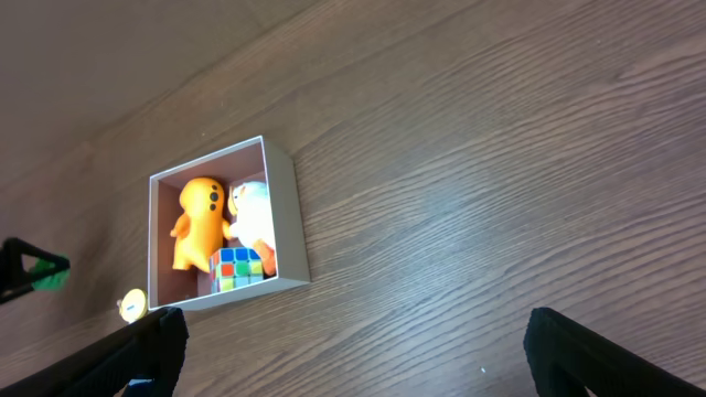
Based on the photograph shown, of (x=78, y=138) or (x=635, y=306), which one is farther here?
(x=78, y=138)

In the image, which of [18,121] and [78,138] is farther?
[78,138]

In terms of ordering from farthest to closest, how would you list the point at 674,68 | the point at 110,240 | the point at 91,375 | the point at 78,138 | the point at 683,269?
the point at 78,138 → the point at 110,240 → the point at 674,68 → the point at 683,269 → the point at 91,375

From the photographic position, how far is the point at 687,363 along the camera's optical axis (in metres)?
0.34

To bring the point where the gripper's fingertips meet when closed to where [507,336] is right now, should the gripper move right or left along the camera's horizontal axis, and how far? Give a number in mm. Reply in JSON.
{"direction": "right", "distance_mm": 177}

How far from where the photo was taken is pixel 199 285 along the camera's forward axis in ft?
1.76

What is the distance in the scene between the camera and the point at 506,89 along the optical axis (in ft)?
1.57

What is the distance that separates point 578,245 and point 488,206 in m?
0.10

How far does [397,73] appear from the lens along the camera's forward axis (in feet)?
1.78

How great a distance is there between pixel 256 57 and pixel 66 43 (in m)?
0.29

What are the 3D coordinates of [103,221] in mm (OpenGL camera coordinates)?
(-460, -45, -661)

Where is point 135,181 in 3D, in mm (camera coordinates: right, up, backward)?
(-400, 29, -663)

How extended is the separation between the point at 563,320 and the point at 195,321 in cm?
55.7

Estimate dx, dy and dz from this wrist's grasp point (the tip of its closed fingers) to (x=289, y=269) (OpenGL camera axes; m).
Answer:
(-0.073, -0.054, -0.342)

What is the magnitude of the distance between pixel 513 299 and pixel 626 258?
0.407 ft

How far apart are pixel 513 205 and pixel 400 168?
15.1cm

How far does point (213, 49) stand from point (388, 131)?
38.3 cm

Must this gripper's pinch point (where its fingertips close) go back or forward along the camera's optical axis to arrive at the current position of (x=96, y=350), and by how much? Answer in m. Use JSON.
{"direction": "back", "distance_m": 0.027}

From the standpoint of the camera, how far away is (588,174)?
41.6 cm

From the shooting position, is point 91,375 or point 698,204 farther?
point 698,204

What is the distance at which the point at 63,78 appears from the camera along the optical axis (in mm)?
612

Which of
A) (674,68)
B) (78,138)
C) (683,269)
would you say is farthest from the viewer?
(78,138)

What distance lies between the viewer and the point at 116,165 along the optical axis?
0.69 meters

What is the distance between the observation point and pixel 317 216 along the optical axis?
518mm

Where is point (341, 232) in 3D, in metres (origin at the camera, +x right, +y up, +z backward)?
(-0.012, -0.049, -0.499)

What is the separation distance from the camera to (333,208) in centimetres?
51.2

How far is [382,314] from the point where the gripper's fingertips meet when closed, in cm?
37.4
